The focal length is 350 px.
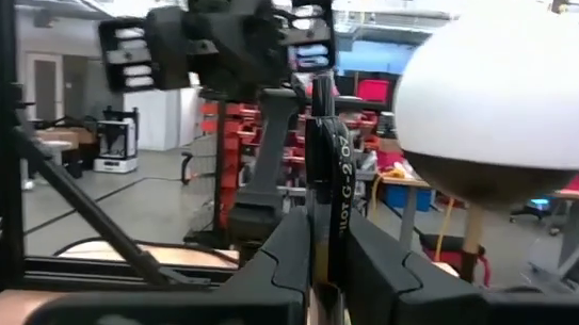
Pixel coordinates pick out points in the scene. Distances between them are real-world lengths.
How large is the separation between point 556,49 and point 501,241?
138.43 inches

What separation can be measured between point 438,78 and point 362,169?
68.32 inches

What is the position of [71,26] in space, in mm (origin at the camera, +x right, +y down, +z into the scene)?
(-3013, -1889, 4723)

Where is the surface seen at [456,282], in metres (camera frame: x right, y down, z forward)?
(0.030, 0.022, 0.061)

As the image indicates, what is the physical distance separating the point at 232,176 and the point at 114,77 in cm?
216.2

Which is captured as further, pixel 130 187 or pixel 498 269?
pixel 130 187

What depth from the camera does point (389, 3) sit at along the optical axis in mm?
4356

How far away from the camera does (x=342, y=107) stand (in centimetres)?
206.4

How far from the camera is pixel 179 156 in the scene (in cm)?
547.6

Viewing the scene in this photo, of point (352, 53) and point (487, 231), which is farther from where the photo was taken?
point (352, 53)

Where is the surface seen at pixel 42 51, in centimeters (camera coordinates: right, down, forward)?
(-342.0, -153.2, 471.2)

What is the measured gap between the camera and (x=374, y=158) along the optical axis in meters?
2.049

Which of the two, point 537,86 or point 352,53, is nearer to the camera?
point 537,86

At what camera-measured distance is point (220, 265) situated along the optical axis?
614mm

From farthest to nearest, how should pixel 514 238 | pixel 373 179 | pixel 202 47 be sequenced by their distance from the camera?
pixel 514 238, pixel 373 179, pixel 202 47

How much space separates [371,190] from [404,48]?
10.975 feet

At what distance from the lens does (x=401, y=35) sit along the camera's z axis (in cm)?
470.1

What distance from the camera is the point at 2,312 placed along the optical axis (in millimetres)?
441

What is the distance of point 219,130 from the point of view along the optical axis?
7.984ft

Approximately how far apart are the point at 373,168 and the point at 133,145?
157.64 inches

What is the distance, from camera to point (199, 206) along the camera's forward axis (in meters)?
2.939

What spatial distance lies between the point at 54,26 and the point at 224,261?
5514 millimetres

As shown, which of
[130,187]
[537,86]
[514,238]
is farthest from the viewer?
[130,187]
